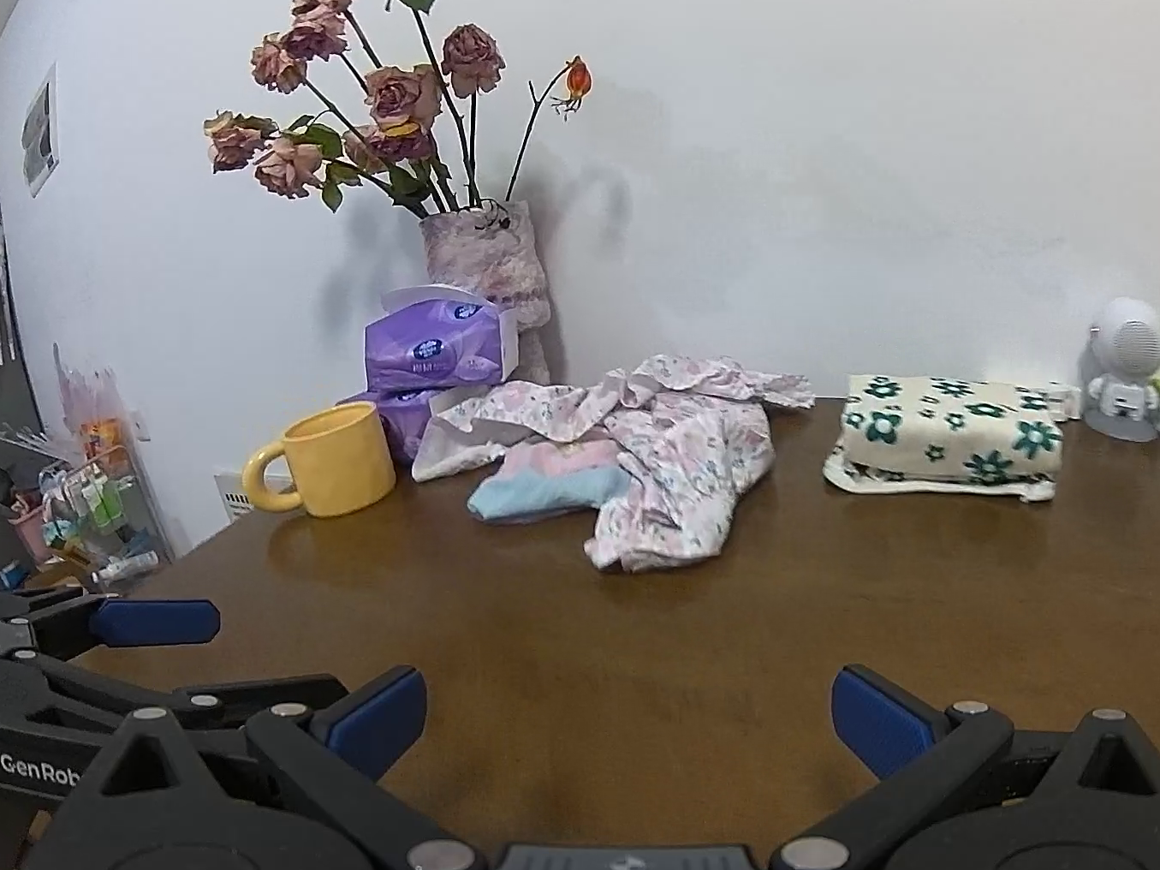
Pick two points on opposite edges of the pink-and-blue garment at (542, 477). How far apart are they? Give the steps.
Actual size: about 11.0 cm
Opposite edges: (479, 486), (623, 467)
Size in the image = sqrt((623 - 479)^2 + (486 - 467)^2) = 145 px
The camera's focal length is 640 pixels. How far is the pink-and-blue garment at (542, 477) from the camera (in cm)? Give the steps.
Distance = focal length * actual size / size in the image = 640 * 11.0 / 145 = 48.6 cm
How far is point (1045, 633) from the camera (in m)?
0.278
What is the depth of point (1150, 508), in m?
0.361
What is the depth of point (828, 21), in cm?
47.4
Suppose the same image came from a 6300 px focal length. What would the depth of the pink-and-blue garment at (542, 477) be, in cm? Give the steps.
Distance = focal length * actual size / size in the image = 6300 * 11.0 / 145 = 477.9 cm
